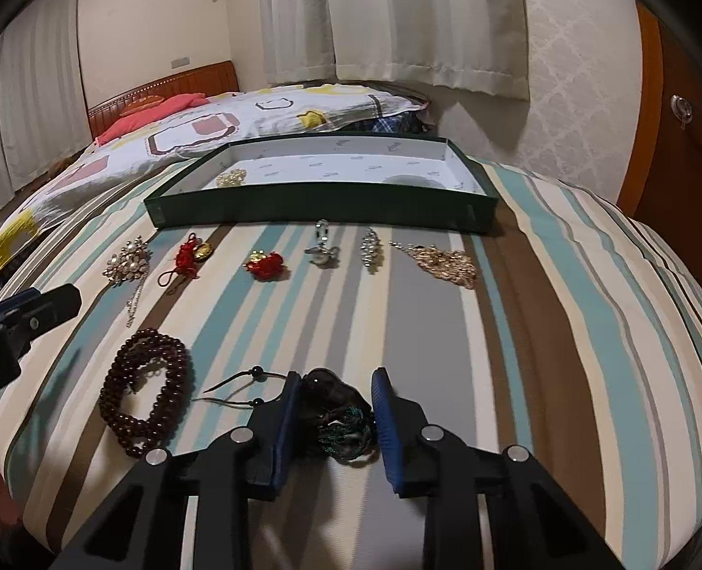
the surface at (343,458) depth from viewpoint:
9.9 centimeters
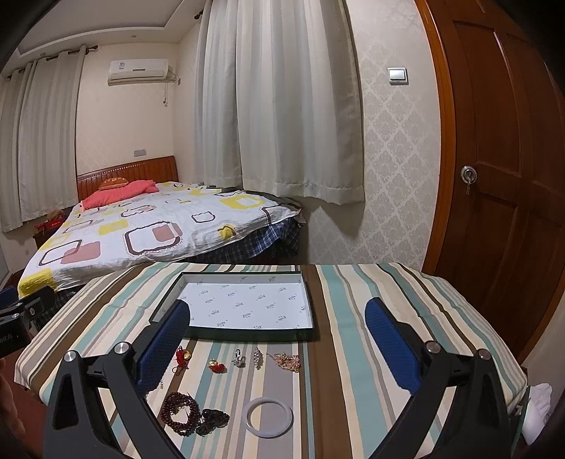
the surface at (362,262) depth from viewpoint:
103.9 centimeters
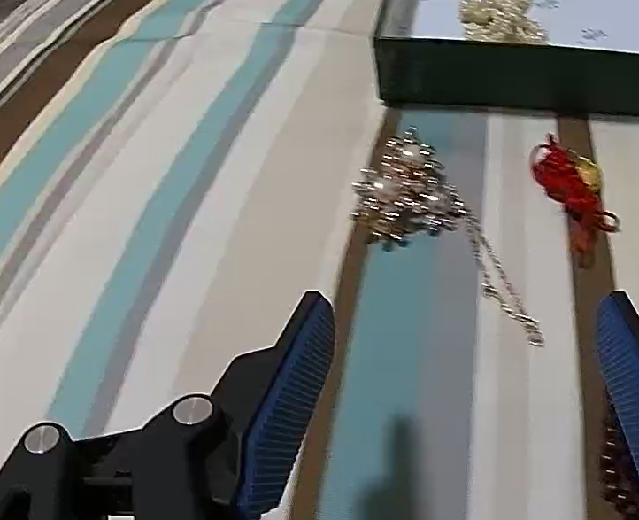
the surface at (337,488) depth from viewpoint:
14.9 centimeters
